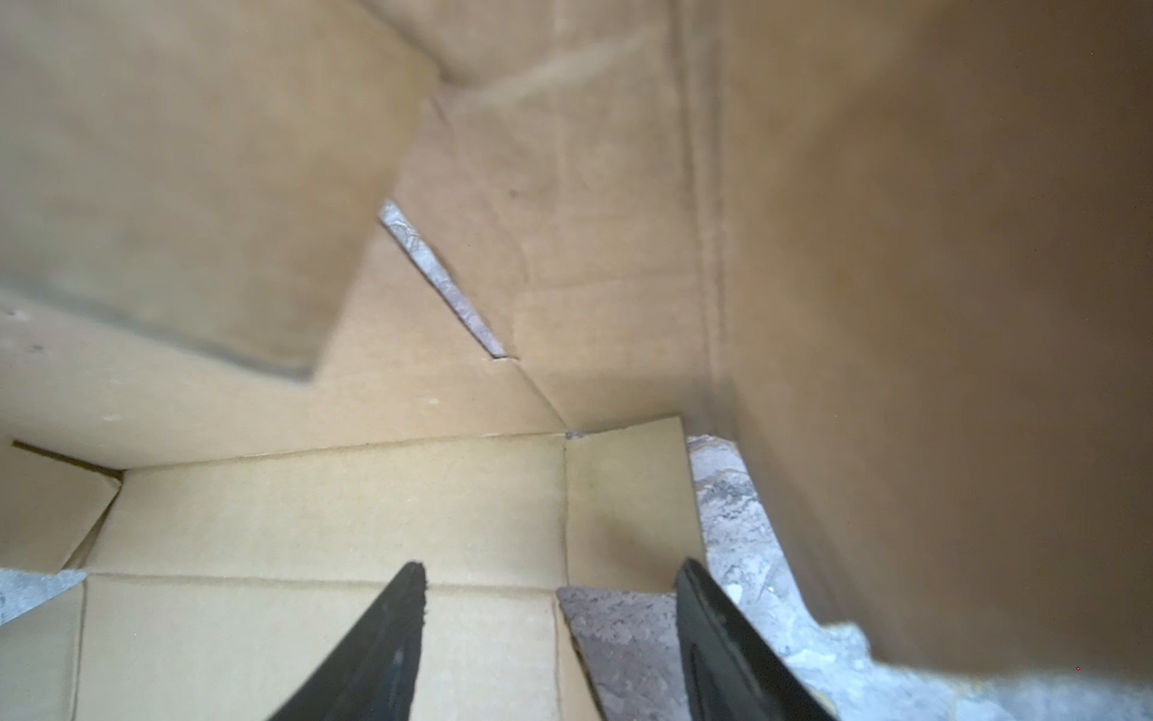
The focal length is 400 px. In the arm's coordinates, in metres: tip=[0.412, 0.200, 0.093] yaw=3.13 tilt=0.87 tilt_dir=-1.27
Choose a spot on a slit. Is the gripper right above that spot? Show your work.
Slit: at (446, 289)
Going straight down, the gripper lands at: (583, 563)
Gap right in the picture ≈ -0.010 m
Gap up in the picture ≈ 0.057 m
Picture right, in the arm's axes = (cos(yaw), sin(yaw)) = (cos(3.13), sin(3.13)) = (-1.000, 0.012)
Picture up, in the arm's axes = (-sin(yaw), cos(yaw)) = (-0.012, -1.000)
Move = gap right × picture right + gap up × picture up = -0.010 × (-1.000, 0.012) + 0.057 × (-0.012, -1.000) = (0.009, -0.057) m
Goal = tip + move = (0.412, 0.200) + (0.009, -0.057) = (0.421, 0.143) m
Length of the move = √(0.009² + (-0.057)²) = 0.058 m
Lined up (within 0.02 m)? 0.058 ≥ 0.02, so no
